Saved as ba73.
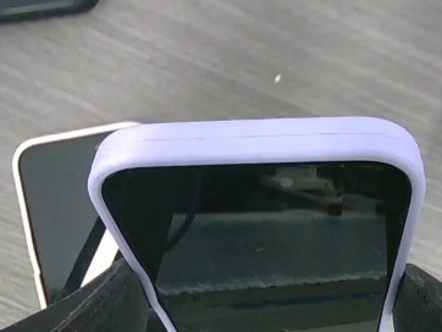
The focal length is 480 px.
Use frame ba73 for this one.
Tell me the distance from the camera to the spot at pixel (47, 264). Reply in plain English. Estimated at 26 cm.
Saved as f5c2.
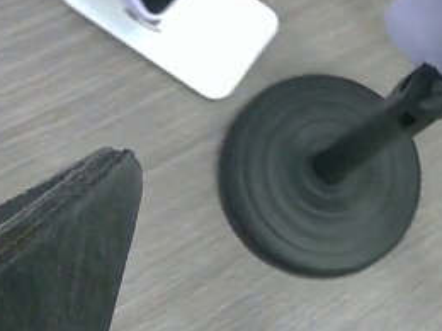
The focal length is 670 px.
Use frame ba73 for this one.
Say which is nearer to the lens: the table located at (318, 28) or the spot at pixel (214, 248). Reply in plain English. The spot at pixel (214, 248) sits closer.
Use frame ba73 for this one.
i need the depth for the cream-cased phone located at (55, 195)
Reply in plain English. Roughly 25 cm.
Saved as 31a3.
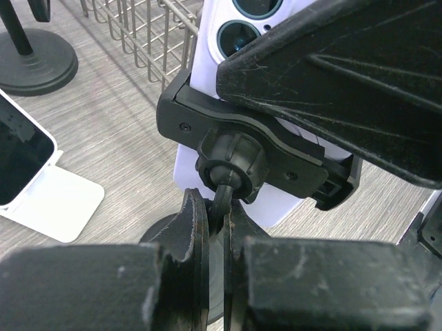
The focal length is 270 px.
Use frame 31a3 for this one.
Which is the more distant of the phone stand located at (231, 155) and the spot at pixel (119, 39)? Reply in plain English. It would be the spot at pixel (119, 39).
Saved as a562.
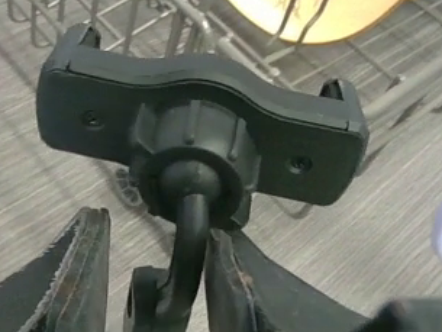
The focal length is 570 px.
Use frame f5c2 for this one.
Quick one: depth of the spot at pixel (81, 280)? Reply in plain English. I'd say 12 cm.
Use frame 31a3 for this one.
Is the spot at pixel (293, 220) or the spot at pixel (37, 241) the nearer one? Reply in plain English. The closer one is the spot at pixel (37, 241).
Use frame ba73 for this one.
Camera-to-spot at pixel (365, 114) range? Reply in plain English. The depth is 24 cm.
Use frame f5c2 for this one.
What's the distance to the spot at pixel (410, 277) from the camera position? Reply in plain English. Roughly 37 cm from the viewpoint.
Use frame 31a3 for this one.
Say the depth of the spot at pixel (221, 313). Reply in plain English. About 26 cm from the camera.
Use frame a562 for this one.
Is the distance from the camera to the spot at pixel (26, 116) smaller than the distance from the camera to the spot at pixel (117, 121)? No.
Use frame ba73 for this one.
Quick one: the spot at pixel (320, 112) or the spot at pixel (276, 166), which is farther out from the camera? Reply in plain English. The spot at pixel (320, 112) is further away.
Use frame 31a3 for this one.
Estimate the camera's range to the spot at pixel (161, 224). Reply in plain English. Somewhere near 28 cm.
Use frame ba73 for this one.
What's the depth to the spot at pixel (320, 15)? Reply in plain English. Approximately 25 cm.
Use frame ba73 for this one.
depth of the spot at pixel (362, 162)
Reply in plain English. About 10 cm.
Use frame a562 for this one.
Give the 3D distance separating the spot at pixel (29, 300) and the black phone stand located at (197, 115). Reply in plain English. Close to 6 cm.
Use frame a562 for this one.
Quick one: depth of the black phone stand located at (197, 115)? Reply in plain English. 13 cm or so.
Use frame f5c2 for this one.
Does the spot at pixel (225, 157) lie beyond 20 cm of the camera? Yes.
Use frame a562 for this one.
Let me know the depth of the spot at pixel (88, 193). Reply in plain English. Around 35 cm.
